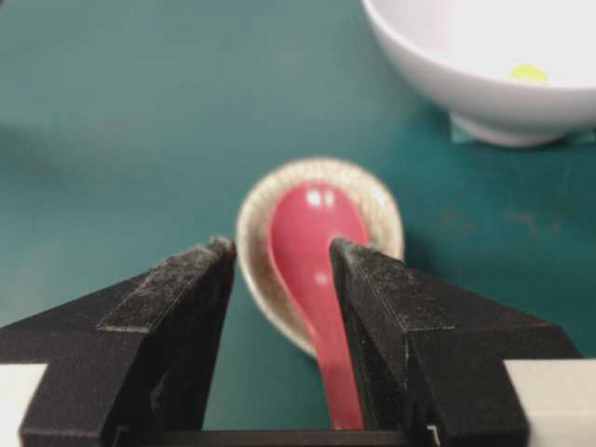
<question>Which object lies further away from the lens, the spot at <16, 14> or the spoon @ <316, 233>?</question>
<answer>spot at <16, 14></answer>
<question>Which object lies further away from the lens, the spot at <495, 184> or the bowl @ <484, 102>?</question>
<answer>spot at <495, 184></answer>
<question>Which object lies further away from the lens, the spot at <230, 89> or the spot at <431, 236>?</question>
<answer>spot at <230, 89></answer>
<question>i need the depth for the spot at <379, 29>
Answer in meters.</question>
<answer>0.238</answer>
